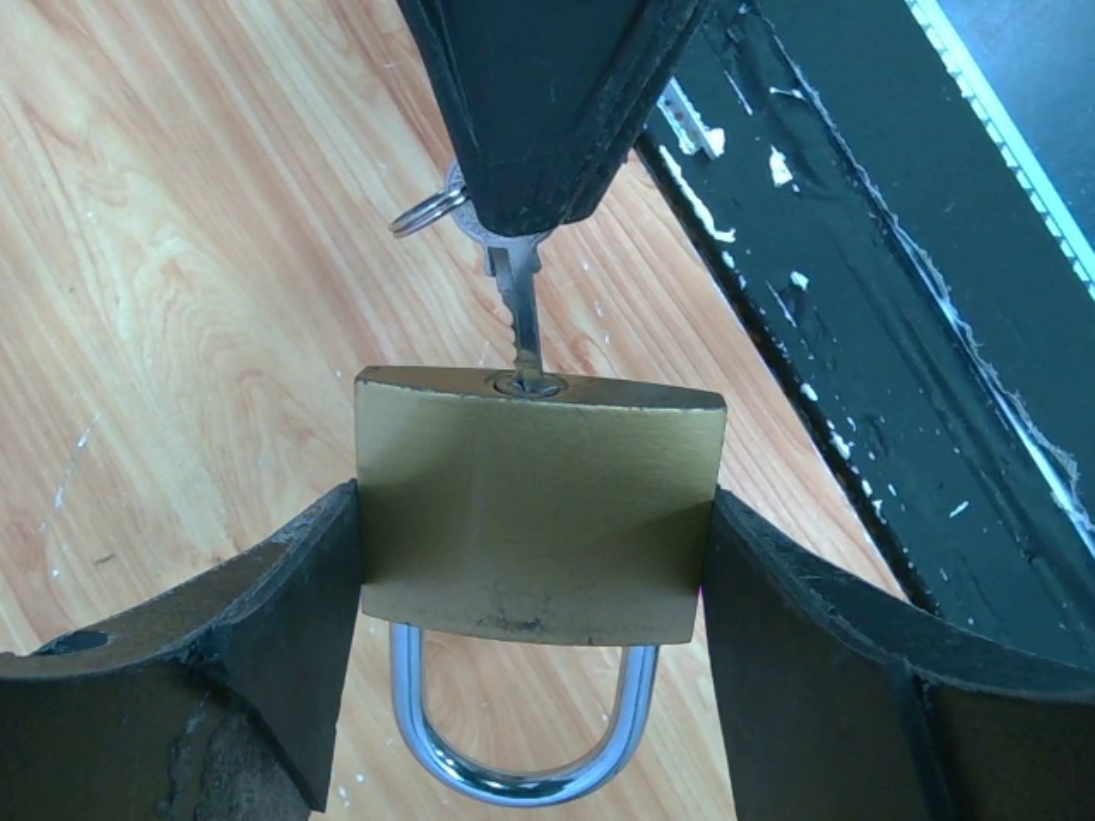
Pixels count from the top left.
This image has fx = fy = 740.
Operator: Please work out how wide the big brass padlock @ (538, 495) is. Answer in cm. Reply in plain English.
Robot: Edge to edge, the big brass padlock @ (538, 495) spans 6.4 cm.
